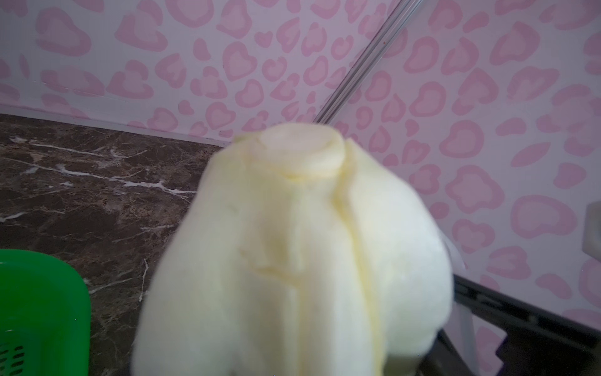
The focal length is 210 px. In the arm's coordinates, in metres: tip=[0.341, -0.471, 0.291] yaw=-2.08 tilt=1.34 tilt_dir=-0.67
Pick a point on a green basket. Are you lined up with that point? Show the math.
Green basket: at (44, 296)
Going straight down, the gripper lands: below the picture
Error right in the picture ≈ -0.129 m
Error up in the picture ≈ 0.042 m
Picture right, in the arm's axes = (cos(yaw), sin(yaw)) = (cos(-2.08), sin(-2.08)) = (-0.487, -0.873)
Picture up, in the arm's axes = (-sin(yaw), cos(yaw)) = (0.873, -0.487)
Move = error right × picture right + error up × picture up = -0.129 × (-0.487, -0.873) + 0.042 × (0.873, -0.487) = (0.099, 0.092) m
Target = tip + move = (0.341, -0.471) + (0.099, 0.092) = (0.440, -0.379) m
Distance to move = √(0.099² + 0.092²) = 0.135 m
Lined up (within 0.02 m)? 0.135 ≥ 0.02, so no
